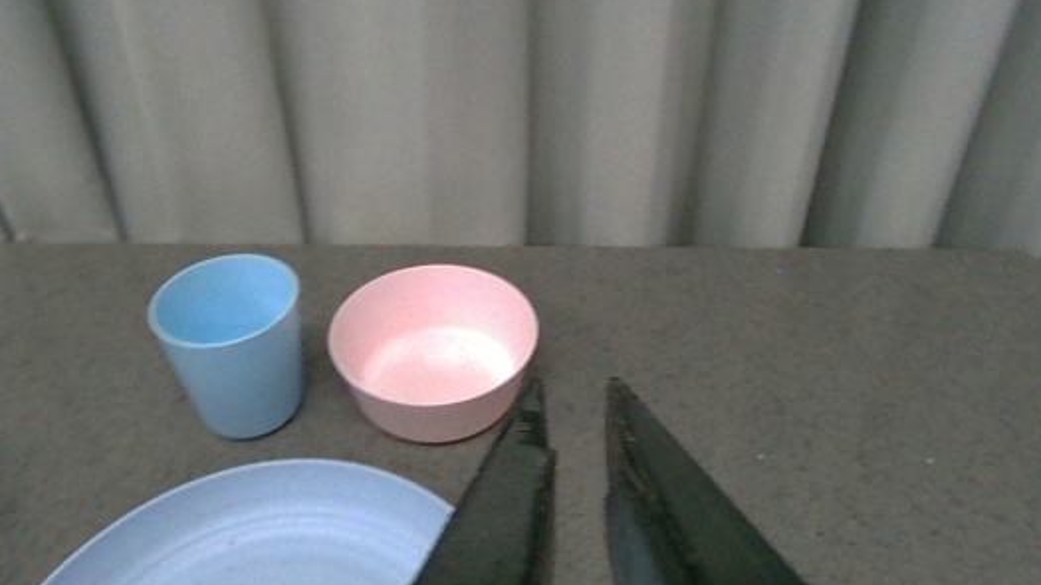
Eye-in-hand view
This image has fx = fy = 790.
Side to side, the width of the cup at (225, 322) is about 7.2 centimeters.
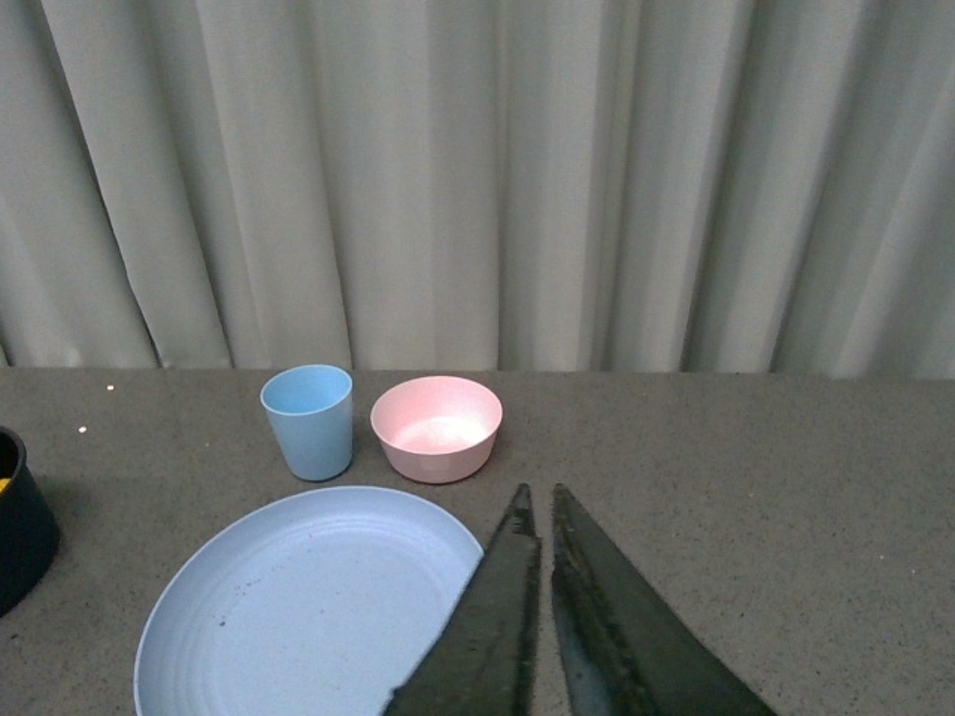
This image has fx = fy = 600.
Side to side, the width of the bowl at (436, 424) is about 11.5 centimeters.
